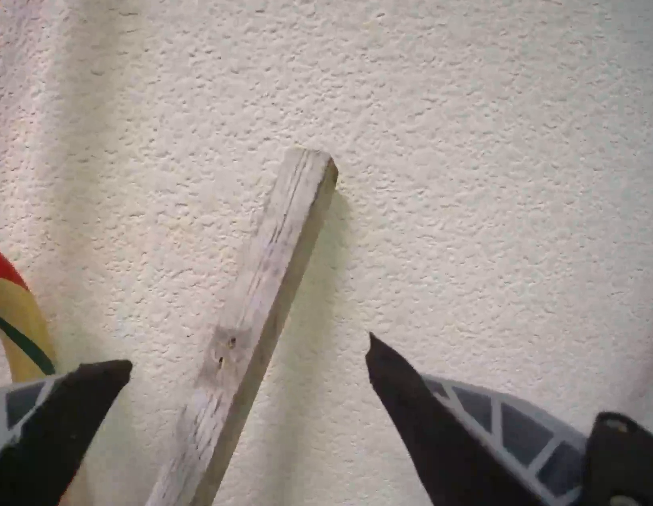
Tell me the distance between the surface at (92, 41) and the surface at (130, 445). Give it in inches. Just the number. -> 8.3
I need to know: is the surface at (395, 175) over 3 in from the camera? (Y/N) -> Y
From the camera, how far is the surface at (214, 115) (inches)? Just the number. -> 6.5
is the surface at (422, 98) closer than 15 in to the camera
(Y/N) -> Y
How far into the scene is the surface at (130, 445), counting from the camera (inches)? Just the number. -> 7.6
